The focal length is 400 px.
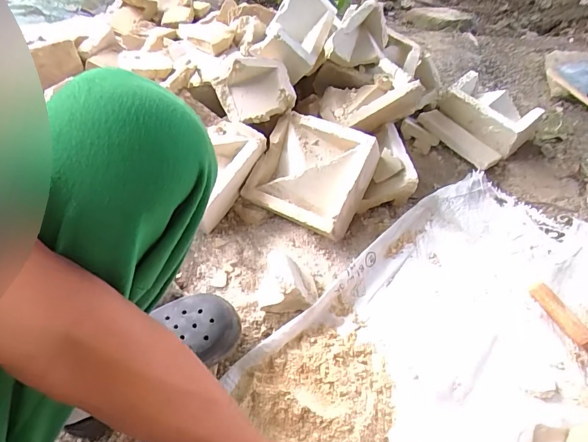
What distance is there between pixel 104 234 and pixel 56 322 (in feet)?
0.189

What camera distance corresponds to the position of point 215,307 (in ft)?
1.919

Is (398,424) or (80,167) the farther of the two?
(398,424)

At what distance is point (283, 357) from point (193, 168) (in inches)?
17.44

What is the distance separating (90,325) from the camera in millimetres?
243

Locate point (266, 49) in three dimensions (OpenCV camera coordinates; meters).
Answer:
(-0.052, -0.326, 0.764)

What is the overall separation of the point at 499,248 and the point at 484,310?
0.145 meters

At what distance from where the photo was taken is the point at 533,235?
0.803 meters

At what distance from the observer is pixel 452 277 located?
75.2cm

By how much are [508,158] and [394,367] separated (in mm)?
594

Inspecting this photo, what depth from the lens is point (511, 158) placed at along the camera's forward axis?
946 millimetres

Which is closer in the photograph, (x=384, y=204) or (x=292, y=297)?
(x=292, y=297)

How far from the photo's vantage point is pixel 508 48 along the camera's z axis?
4.071 ft

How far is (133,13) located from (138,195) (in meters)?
1.036

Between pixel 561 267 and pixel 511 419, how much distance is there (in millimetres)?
326

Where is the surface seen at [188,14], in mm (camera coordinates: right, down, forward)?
(-292, -570, 1111)

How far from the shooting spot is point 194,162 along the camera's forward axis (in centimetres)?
26.8

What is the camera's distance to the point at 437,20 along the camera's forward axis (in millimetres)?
1525

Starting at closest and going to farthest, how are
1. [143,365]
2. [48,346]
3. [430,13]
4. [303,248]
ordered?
[48,346] → [143,365] → [303,248] → [430,13]

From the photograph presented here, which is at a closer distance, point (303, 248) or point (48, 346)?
point (48, 346)

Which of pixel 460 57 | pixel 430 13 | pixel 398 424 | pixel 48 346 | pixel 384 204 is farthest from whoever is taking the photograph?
pixel 430 13

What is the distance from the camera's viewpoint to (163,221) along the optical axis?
0.904 ft

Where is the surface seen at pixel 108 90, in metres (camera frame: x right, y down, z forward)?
(-0.113, -0.080, 0.245)
